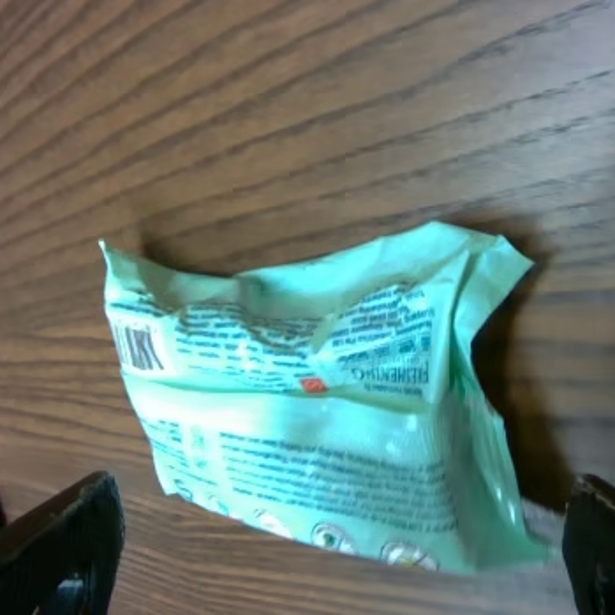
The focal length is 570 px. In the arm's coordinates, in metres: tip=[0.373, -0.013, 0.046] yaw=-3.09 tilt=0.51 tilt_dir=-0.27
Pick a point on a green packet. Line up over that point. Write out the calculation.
Green packet: at (319, 418)
Where the gripper would land: (397, 439)
Gap right in the image ~ -0.019 m
Gap up in the image ~ -0.001 m
Image right, in the arm's axes = (cos(yaw), sin(yaw)) = (cos(-3.09), sin(-3.09)) = (-0.999, -0.052)
Image up, in the arm's axes = (-sin(yaw), cos(yaw)) = (0.052, -0.999)
Move = gap right * image right + gap up * image up = -0.019 * (-0.999, -0.052) + (-0.001) * (0.052, -0.999) = (0.019, 0.002) m
New position = tip + move = (0.373, -0.013) + (0.019, 0.002) = (0.392, -0.011) m
Length of the move = sqrt(0.019**2 + 0.002**2) = 0.019 m
Lined up before the move (within 0.02 m)? 0.019 < 0.02, so yes
